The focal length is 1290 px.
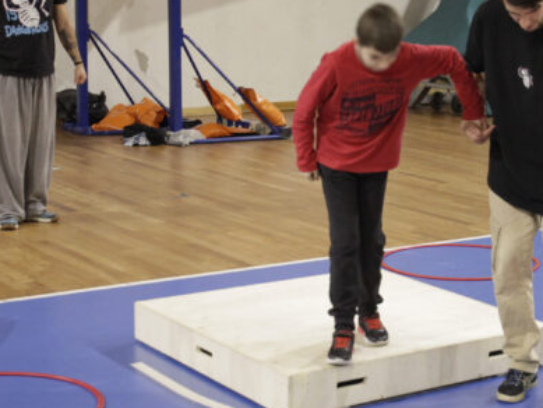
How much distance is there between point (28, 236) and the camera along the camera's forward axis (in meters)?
7.15

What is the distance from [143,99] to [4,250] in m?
5.48

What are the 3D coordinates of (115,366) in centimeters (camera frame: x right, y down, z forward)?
(-57, 60, 487)

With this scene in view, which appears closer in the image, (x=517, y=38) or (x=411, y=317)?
(x=517, y=38)

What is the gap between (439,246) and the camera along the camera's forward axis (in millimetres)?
6866

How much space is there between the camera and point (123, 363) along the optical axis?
16.1ft

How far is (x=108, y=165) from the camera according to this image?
966 centimetres

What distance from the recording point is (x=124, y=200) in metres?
8.24

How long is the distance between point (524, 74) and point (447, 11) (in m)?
9.02

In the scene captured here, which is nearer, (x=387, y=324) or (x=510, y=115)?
(x=510, y=115)

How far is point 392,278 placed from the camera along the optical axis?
18.0 ft

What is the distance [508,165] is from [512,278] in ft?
1.32

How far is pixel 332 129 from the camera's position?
431 cm

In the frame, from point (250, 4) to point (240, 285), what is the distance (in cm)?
760

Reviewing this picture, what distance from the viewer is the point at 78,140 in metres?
11.0

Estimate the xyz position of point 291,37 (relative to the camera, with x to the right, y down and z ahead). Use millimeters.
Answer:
(207, -1754, 13543)

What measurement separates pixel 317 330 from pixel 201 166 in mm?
4994

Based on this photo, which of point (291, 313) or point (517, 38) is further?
point (291, 313)

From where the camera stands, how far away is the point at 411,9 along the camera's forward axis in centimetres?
1432

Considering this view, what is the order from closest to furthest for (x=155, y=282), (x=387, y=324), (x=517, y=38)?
(x=517, y=38), (x=387, y=324), (x=155, y=282)

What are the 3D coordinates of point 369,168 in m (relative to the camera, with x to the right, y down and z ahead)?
(0.33, -0.12, 4.31)

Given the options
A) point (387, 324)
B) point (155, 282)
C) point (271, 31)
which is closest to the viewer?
point (387, 324)

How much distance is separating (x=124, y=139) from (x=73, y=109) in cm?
105
